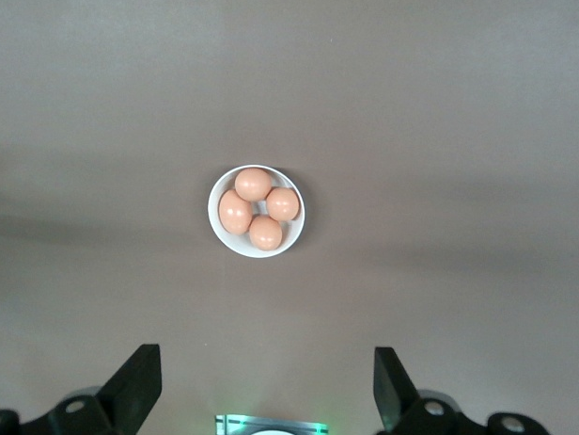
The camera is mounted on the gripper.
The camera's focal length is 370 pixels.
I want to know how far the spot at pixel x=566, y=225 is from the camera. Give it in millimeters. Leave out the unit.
466
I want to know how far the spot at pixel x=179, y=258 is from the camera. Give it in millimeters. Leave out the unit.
530
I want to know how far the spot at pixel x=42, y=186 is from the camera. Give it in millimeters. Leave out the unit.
509
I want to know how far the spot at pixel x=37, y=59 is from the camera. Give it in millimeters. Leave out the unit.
453
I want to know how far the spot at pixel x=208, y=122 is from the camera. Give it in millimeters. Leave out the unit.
461
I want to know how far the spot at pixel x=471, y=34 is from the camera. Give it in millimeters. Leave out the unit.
403
